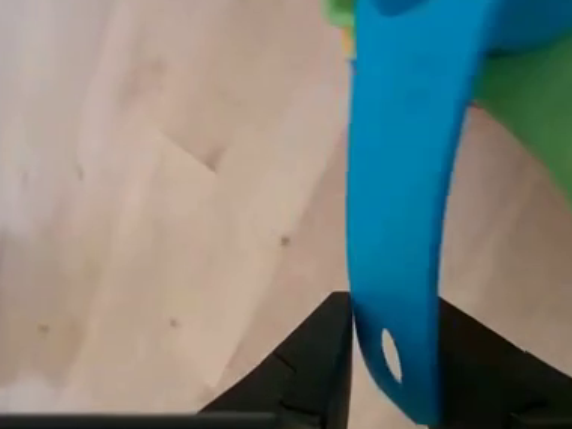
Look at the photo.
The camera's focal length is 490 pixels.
What is the depth value of the point at (158, 334) in m? Answer in a sentence.
=> The camera is 0.26m from the point at (158, 334).
Say which is more distant from the camera: the point at (420, 286) or the point at (553, 267). Answer in a sentence.
=> I think the point at (553, 267).
distance camera the point at (23, 354)
Use m. Tell me briefly.
=> 0.34m or so.
Could you estimate how far the point at (459, 352) is from the camera in m? Tell me briefly.
=> 0.07m, roughly.
Let me check the distance from the point at (158, 334) to the point at (517, 316). Use m. Tell me briefly.
=> About 0.18m.
Which one is less deep in the scene, the point at (517, 316) or the point at (167, 182)? Answer in a sentence.
=> The closer one is the point at (517, 316).
